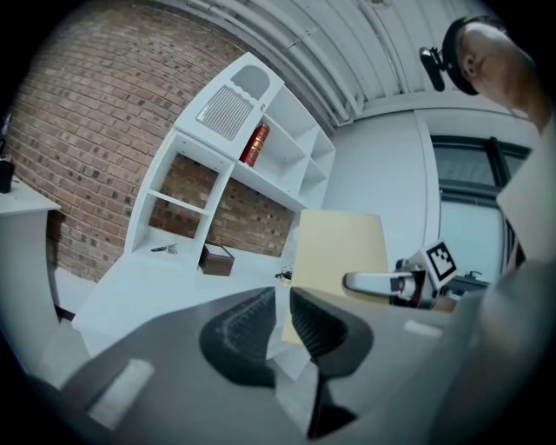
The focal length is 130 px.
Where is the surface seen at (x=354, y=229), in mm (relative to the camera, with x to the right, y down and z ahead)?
(125, 12, 209)

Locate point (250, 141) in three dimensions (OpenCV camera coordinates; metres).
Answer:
(-0.164, -0.426, 0.617)

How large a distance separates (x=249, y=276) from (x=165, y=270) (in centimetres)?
40.7

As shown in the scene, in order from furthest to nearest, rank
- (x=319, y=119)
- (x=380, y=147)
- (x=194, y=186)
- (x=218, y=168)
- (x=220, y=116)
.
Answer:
(x=319, y=119), (x=380, y=147), (x=194, y=186), (x=218, y=168), (x=220, y=116)

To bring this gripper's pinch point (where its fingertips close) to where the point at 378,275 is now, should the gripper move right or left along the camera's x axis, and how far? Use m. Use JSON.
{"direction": "right", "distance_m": 0.125}

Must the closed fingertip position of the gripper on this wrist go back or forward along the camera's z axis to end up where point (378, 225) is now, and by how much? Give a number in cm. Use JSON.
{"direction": "forward", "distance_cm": 9.3}

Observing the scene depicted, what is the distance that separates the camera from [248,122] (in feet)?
1.697

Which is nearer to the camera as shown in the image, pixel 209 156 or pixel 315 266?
pixel 315 266

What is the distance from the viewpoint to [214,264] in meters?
0.514

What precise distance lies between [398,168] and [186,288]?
162.7 cm

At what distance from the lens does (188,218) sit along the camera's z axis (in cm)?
68.6

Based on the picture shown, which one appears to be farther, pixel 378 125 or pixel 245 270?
pixel 378 125

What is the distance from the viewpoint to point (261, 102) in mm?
532

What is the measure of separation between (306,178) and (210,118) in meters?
0.888

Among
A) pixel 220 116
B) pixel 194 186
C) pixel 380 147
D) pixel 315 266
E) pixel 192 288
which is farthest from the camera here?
pixel 380 147

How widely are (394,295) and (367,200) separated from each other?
112.4 centimetres

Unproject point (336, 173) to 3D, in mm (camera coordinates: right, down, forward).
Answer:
(620, -547, 1362)

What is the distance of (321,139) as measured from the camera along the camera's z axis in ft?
3.206

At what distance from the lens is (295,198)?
81.6 cm

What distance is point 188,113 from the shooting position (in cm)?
35.5

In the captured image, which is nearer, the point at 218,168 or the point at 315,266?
the point at 315,266

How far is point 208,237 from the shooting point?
78.3 centimetres

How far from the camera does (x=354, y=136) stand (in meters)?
1.342

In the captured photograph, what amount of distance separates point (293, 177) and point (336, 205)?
615 millimetres

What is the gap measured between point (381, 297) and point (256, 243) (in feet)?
3.116

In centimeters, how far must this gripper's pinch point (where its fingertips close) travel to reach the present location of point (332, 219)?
15.4

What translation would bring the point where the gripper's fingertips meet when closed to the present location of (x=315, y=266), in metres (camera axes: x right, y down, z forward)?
(0.044, 0.015, 0.082)
